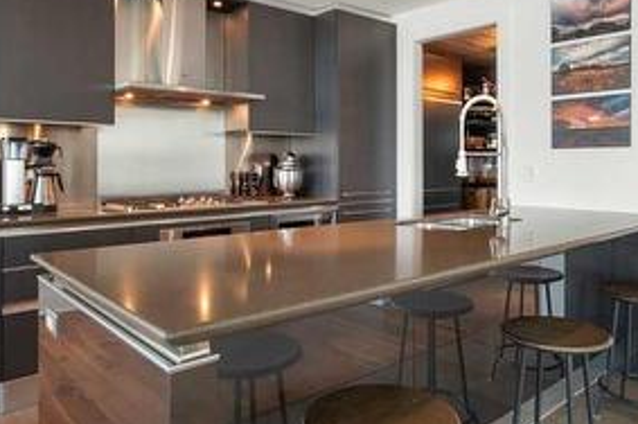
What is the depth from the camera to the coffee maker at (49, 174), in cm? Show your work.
Edges: (44, 139), (50, 207)
Actual size parallel to the image plane ≈ 38.2 cm
Apparent size = √((50 − 44)² + (207 − 139)²) = 68 px
Focal length ≈ 530 px
Distance = focal length × actual size ÷ apparent size = 530 × 38.2 ÷ 68 = 297.7 cm
